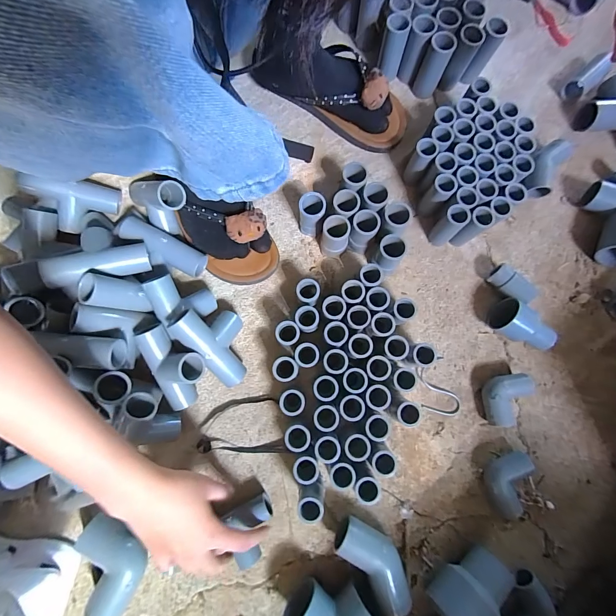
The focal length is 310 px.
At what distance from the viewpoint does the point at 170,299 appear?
0.363 m

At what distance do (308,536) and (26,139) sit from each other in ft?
1.437

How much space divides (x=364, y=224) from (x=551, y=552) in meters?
0.458

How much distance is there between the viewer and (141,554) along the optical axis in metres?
0.358

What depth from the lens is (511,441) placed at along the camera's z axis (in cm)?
39.7

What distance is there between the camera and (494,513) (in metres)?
0.374

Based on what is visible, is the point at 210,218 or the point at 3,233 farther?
the point at 3,233

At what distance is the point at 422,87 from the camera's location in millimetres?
473

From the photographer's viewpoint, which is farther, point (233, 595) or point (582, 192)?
point (582, 192)

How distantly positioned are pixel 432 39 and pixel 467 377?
0.453 metres

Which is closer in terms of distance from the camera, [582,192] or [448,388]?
[448,388]

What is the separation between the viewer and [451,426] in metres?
0.398

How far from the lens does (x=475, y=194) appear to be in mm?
390

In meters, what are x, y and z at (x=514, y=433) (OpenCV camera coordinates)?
(0.263, 0.160, 0.397)

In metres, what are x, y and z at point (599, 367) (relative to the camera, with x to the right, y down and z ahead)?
(0.385, 0.078, 0.412)

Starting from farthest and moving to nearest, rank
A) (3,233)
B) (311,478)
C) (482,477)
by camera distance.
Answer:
(3,233), (482,477), (311,478)

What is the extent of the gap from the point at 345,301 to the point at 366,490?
20.9cm

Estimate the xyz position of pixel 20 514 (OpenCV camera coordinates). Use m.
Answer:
(-0.343, 0.247, 0.372)

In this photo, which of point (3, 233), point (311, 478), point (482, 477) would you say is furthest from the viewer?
point (3, 233)

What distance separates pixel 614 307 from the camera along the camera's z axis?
1.379 ft

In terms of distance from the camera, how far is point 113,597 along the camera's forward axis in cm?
33.5

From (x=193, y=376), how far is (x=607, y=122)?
71.9 centimetres

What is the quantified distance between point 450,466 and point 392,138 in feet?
1.484
